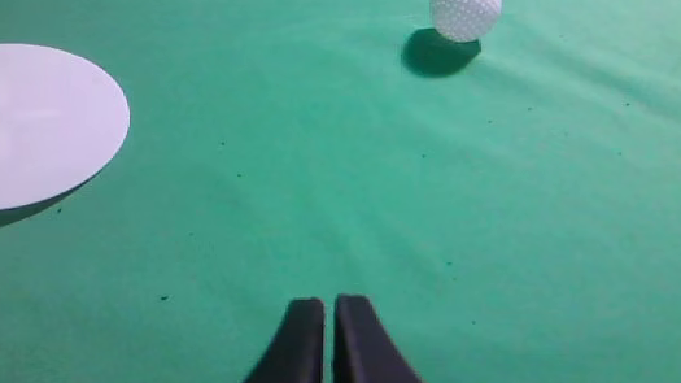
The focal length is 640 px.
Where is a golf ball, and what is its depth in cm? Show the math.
Position in the image: (466, 5)
Opposite edges: (431, 6), (501, 6)
Span in the image = 501 - 431 = 70 px
Physical span ≈ 3.8 cm
Distance from the camera = focal length · physical span / span in the image = 640 · 3.8 / 70 = 34.7 cm
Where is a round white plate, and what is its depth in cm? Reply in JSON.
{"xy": [13, 125], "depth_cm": 31.2}
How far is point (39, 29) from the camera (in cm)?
38.0
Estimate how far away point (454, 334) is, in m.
0.245
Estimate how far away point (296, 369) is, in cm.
8.9
